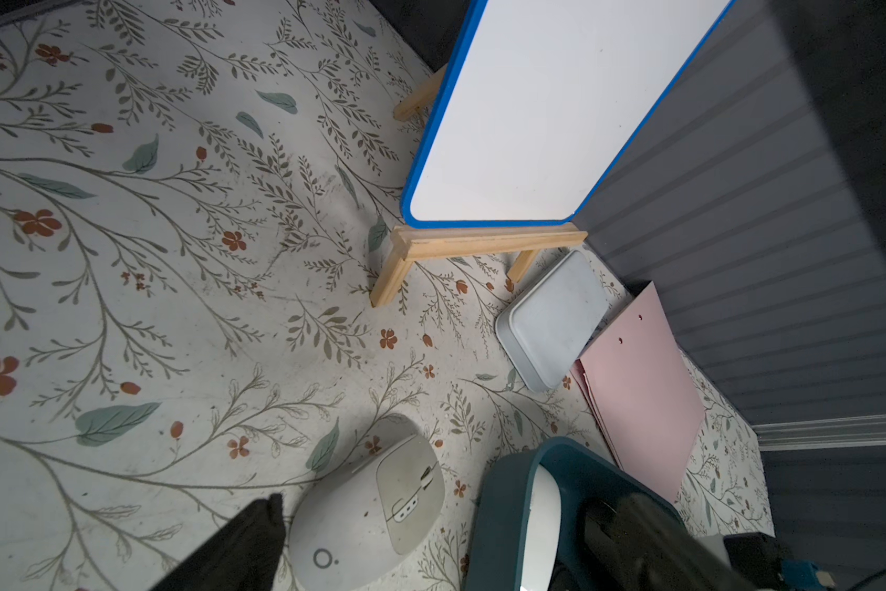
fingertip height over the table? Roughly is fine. 163 millimeters
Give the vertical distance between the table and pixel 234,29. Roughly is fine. 0 millimeters
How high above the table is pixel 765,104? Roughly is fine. 236 millimeters
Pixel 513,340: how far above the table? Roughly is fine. 20 millimeters
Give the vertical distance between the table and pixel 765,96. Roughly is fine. 239 millimeters
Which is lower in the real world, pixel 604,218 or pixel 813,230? pixel 604,218
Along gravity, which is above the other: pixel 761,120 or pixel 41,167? pixel 761,120
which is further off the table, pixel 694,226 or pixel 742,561 pixel 742,561
